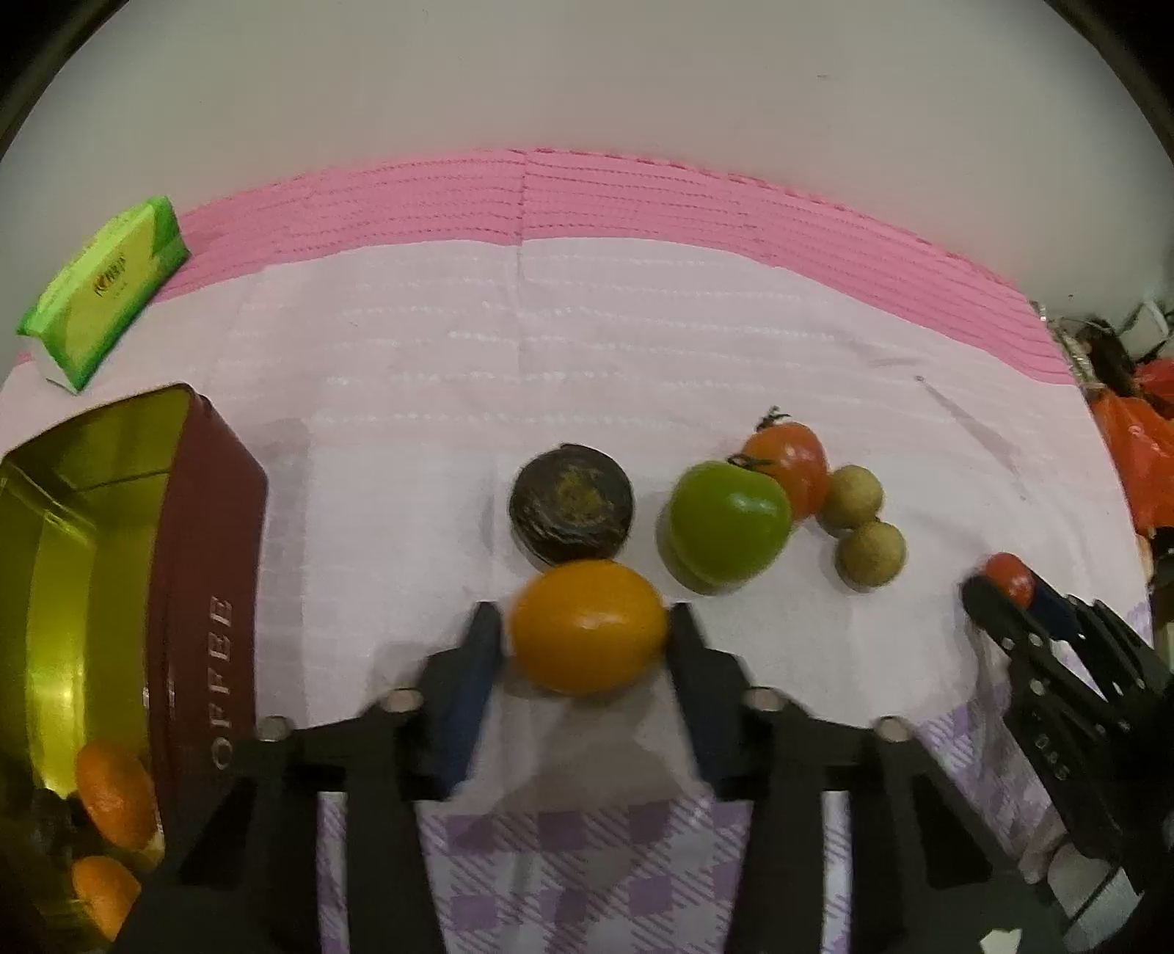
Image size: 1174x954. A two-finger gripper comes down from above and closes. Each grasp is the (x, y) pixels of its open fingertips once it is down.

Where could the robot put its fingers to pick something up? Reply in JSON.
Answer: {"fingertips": [[593, 488], [823, 582]]}

